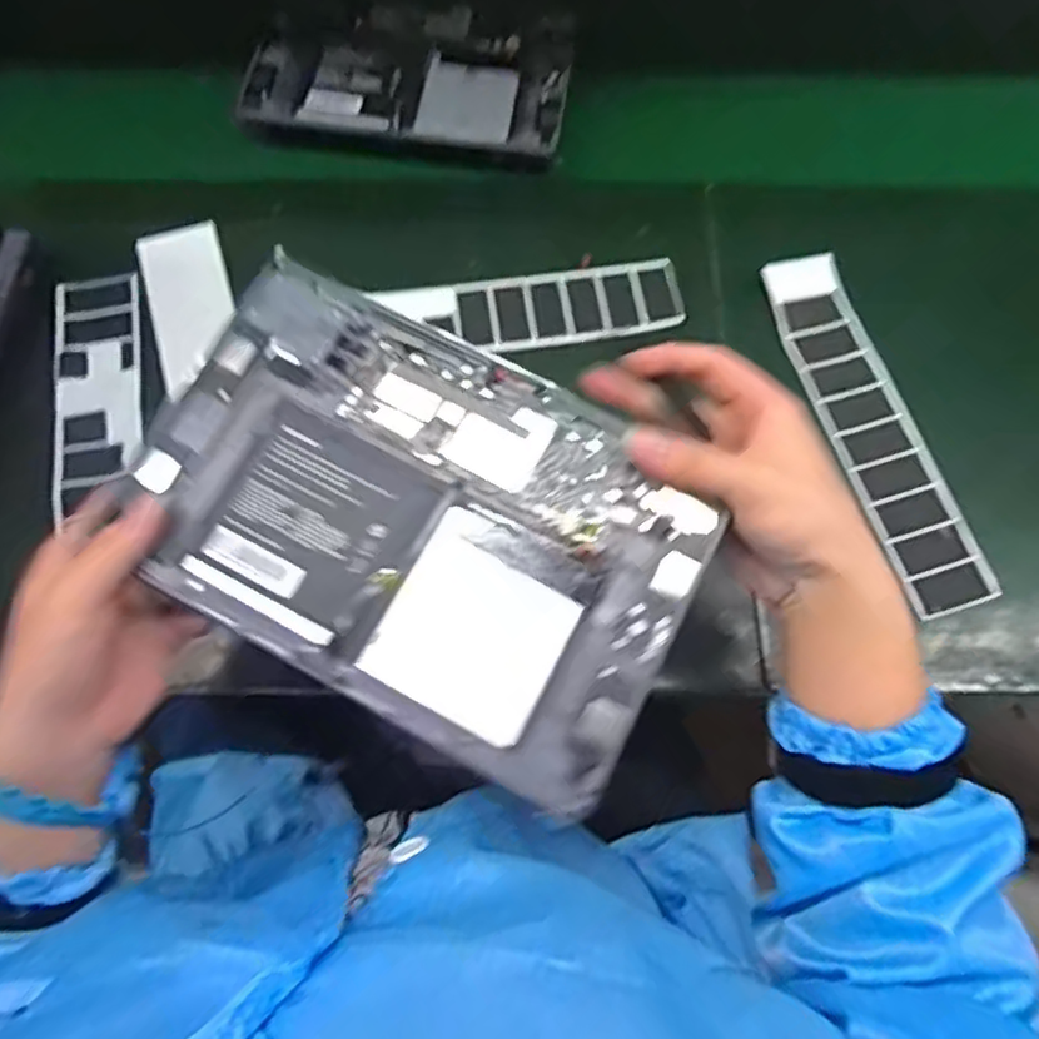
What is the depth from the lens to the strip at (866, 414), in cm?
54.3
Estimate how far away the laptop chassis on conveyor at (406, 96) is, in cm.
64.2
